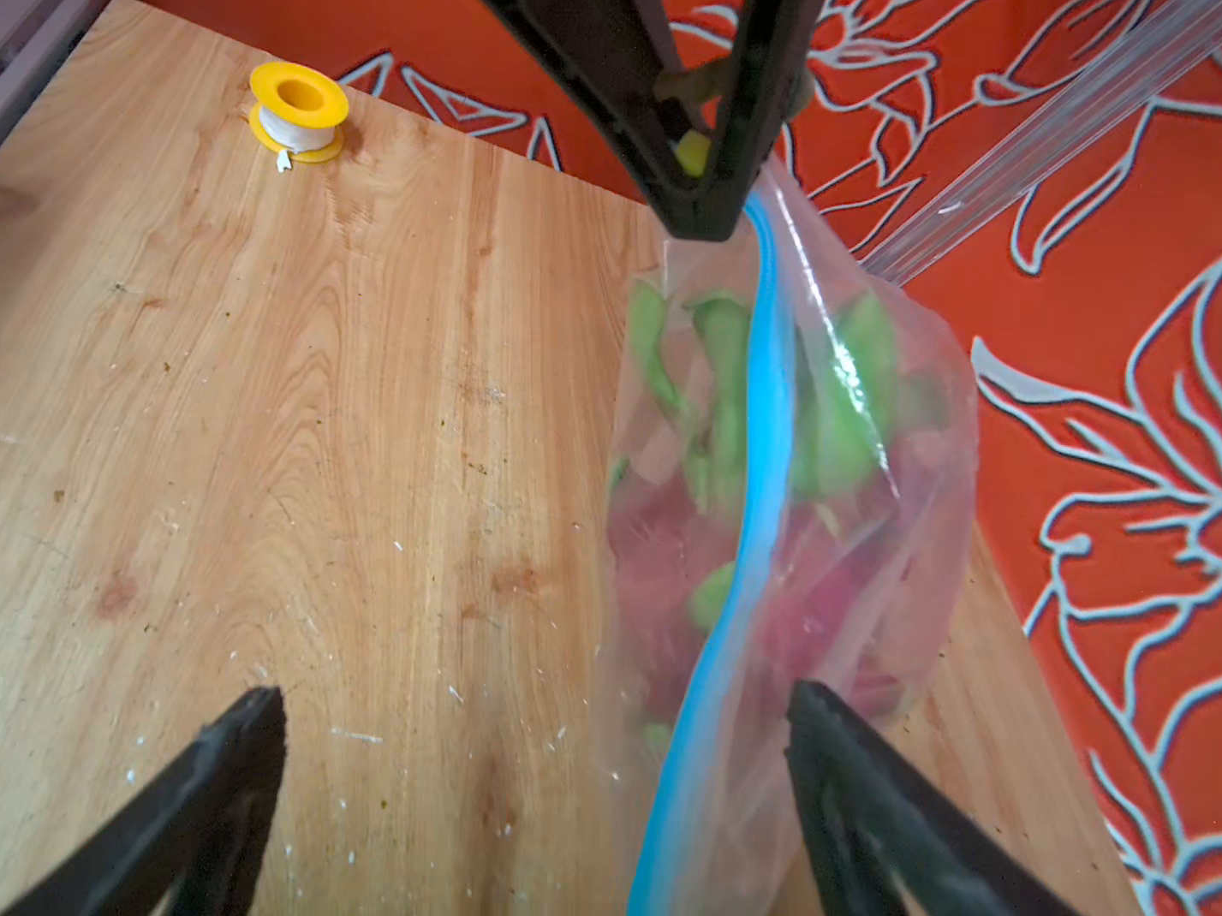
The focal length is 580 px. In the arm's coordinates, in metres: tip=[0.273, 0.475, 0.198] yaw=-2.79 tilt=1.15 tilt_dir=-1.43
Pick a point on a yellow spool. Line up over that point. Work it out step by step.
Yellow spool: at (300, 108)
Going straight down, the gripper lands at: (347, 794)
Error right in the image ≈ -0.106 m
Error up in the image ≈ 0.351 m
Image right, in the arm's axes = (cos(yaw), sin(yaw)) = (cos(-2.79), sin(-2.79)) = (-0.939, -0.344)
Image up, in the arm's axes = (-sin(yaw), cos(yaw)) = (0.344, -0.939)
Move = error right × image right + error up × image up = -0.106 × (-0.939, -0.344) + 0.351 × (0.344, -0.939) = (0.220, -0.293) m
Goal = tip + move = (0.273, 0.475) + (0.220, -0.293) = (0.493, 0.182) m
Length of the move = √(0.220² + (-0.293)²) = 0.366 m
Lined up to begin with (within 0.02 m)? 0.366 ≥ 0.02, so no
